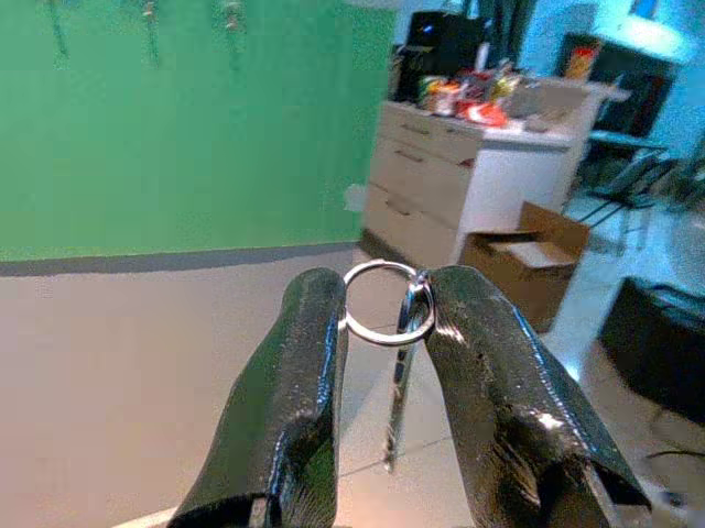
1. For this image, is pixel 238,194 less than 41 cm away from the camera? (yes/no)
No
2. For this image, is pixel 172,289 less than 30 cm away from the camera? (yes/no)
No
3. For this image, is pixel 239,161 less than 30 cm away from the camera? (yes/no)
No
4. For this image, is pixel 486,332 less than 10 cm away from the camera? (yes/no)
Yes
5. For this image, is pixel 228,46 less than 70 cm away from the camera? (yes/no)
Yes
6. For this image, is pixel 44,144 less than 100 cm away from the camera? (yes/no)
Yes
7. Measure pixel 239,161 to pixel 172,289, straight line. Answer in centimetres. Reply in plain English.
About 20.1 cm.
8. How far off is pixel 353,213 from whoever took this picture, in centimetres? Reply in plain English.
That's 69.8 cm.
